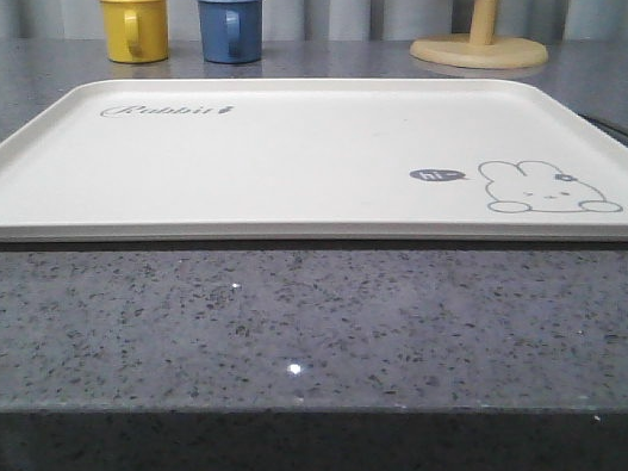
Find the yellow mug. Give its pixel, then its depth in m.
(135, 23), 0.605 m
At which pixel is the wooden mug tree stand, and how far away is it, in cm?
(483, 49), 66.3 cm
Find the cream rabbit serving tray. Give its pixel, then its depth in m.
(589, 180), 0.343 m
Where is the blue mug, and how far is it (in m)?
(231, 22), 0.605 m
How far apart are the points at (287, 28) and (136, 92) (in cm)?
31.9
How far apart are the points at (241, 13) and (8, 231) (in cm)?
41.3
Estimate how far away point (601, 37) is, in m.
0.780
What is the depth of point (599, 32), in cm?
77.7
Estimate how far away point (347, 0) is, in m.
0.748
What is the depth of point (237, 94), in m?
0.504
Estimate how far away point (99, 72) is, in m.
0.789
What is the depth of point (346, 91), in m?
0.503
